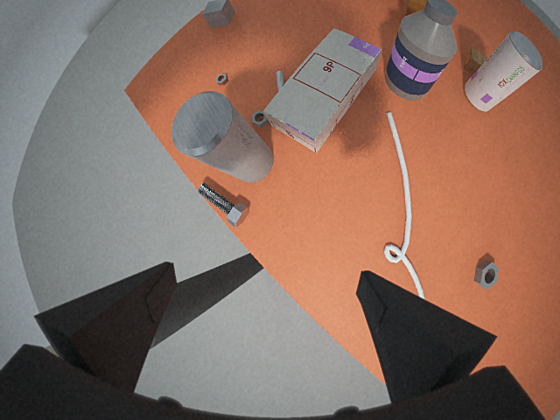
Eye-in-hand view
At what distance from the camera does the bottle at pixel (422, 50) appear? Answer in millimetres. 148 mm
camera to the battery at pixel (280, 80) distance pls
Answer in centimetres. 26.5 cm
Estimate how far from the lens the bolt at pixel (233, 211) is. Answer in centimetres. 25.4 cm
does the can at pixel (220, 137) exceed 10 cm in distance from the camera yep
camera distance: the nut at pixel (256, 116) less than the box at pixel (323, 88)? nope
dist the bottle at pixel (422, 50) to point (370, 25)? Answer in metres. 0.170 m
